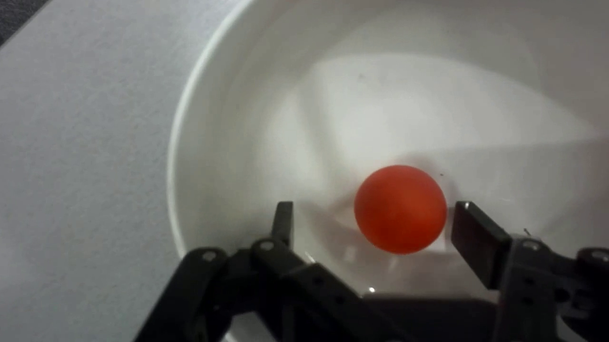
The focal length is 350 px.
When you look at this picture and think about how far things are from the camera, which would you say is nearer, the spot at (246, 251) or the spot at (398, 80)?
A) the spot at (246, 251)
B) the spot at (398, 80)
A)
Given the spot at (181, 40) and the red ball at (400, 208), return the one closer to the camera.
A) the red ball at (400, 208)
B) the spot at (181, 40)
A)
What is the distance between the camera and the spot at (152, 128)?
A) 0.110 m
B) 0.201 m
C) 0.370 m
B)
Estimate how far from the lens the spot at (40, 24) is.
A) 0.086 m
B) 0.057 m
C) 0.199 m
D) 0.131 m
C)
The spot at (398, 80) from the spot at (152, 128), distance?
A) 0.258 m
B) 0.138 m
B)
